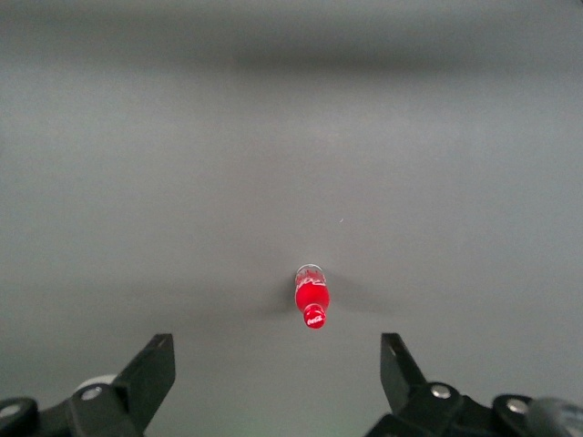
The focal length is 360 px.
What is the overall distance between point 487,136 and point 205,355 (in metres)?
0.630

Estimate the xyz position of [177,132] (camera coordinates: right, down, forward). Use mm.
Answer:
(-202, -141, 610)

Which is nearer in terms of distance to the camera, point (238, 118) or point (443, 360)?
point (238, 118)

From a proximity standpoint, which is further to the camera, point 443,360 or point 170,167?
point 443,360

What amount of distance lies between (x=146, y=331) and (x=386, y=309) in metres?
0.445

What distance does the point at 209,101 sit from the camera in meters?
0.603

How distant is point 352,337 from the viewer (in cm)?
66.4

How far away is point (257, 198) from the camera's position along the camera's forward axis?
2.058ft

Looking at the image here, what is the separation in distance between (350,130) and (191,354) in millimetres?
495

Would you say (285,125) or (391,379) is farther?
(285,125)

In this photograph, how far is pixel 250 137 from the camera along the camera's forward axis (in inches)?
24.12

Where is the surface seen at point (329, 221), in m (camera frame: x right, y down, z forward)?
(0.056, 0.010, 0.634)

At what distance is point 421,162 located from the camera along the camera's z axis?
2.025ft

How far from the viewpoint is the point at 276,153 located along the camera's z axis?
0.617 meters

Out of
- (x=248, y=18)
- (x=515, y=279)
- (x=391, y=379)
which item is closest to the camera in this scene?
(x=391, y=379)

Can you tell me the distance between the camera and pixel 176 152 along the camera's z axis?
0.615m

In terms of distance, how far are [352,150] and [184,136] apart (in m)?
0.285

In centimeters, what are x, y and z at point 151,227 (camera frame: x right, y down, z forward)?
(-25.4, 2.0, 63.3)

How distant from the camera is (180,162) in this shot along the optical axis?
2.024ft

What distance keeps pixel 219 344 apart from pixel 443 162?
51.2cm

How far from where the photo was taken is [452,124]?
608 mm

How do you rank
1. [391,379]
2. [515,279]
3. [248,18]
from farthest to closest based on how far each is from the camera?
[515,279], [248,18], [391,379]

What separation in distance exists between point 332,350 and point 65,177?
0.557 m
